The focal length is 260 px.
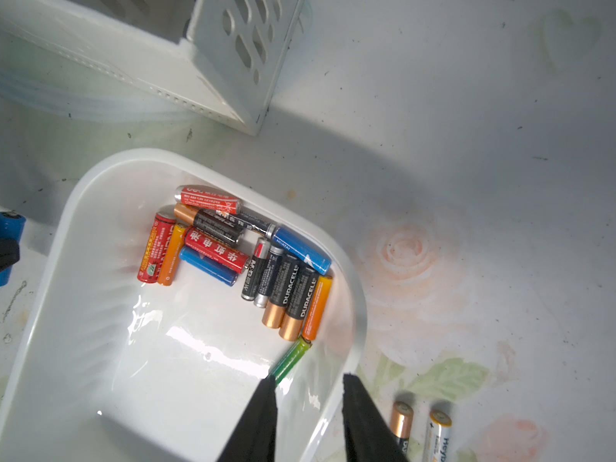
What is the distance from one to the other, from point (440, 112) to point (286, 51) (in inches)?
4.41

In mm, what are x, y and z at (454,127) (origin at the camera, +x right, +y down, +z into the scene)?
(98, -65, 179)

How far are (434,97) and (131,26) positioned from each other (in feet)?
0.567

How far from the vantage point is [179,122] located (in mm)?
195

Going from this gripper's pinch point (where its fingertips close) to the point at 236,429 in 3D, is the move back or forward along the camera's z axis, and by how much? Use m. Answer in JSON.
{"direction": "back", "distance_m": 0.027}

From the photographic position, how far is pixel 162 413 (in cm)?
20.2

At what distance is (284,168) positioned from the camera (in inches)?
7.42

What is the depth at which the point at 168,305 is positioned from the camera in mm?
197

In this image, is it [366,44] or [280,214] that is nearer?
[280,214]

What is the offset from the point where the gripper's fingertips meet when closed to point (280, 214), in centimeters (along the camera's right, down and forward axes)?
(-1.1, -6.0, 2.8)

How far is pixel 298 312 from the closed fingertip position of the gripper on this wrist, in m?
0.084

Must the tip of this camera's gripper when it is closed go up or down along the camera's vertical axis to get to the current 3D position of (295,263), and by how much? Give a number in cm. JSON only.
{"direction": "up", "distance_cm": 3.1}

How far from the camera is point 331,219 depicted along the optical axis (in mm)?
187

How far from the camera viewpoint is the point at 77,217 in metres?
0.130

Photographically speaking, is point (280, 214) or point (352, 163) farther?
point (352, 163)

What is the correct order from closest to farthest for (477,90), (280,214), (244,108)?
(280,214) < (244,108) < (477,90)

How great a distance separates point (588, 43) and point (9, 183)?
0.433 meters

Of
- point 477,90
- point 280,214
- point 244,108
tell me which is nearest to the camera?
point 280,214

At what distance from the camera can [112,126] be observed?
20.0 cm

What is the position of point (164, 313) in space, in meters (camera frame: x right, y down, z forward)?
(-0.112, 0.060, 0.197)

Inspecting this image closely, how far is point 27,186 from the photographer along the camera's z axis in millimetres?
208

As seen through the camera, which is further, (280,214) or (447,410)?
(447,410)

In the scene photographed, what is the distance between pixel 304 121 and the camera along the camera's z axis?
185 mm

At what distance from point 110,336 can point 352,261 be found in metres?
0.190

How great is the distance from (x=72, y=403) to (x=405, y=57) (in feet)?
1.065

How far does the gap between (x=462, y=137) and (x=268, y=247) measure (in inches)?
5.86

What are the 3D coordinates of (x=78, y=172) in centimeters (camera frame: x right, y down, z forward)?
(-18.5, -4.4, 20.4)
